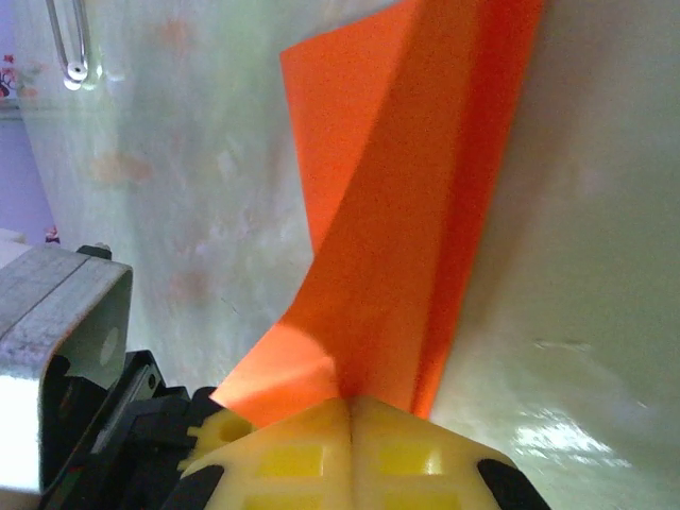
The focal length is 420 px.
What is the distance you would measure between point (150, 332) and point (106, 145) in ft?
0.498

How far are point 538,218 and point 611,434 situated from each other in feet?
0.149

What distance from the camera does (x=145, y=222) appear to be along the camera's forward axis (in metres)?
0.284

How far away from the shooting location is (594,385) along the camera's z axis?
3.23 inches

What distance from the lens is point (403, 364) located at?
4.23 inches

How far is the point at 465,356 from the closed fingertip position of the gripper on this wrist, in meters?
0.033

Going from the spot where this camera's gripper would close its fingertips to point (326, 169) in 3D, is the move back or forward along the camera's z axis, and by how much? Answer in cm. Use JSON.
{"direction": "forward", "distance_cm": 3.1}

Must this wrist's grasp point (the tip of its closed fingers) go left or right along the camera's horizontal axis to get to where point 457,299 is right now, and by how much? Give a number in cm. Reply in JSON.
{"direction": "right", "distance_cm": 2.6}

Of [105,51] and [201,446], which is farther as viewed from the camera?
[105,51]

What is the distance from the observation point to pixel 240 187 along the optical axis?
0.564 feet

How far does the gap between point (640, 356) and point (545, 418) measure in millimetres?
26

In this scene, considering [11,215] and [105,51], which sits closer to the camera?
[105,51]

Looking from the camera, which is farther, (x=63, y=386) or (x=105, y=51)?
(x=105, y=51)

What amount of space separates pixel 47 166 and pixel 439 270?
66.1cm

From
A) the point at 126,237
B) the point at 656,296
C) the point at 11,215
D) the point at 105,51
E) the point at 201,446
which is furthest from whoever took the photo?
the point at 11,215

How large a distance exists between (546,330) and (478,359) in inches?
0.79

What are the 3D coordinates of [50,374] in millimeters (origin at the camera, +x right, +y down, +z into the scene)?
(-60, 24, 84)

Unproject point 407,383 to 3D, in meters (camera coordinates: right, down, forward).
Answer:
(0.017, 0.034, 0.110)

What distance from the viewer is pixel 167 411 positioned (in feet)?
0.448

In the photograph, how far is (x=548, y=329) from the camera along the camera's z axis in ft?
0.284

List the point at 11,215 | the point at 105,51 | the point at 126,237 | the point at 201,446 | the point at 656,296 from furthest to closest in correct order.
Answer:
1. the point at 11,215
2. the point at 126,237
3. the point at 105,51
4. the point at 201,446
5. the point at 656,296

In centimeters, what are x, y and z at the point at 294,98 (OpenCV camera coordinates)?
(-1.5, -5.0, 13.1)

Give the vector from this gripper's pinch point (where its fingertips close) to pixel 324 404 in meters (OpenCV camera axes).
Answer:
(-0.006, -0.006, -0.008)

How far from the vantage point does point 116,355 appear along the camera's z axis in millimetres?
127

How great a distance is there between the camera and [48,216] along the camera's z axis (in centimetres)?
71.8

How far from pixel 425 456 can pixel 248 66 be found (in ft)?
0.455

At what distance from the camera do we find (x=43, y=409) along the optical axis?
0.087m
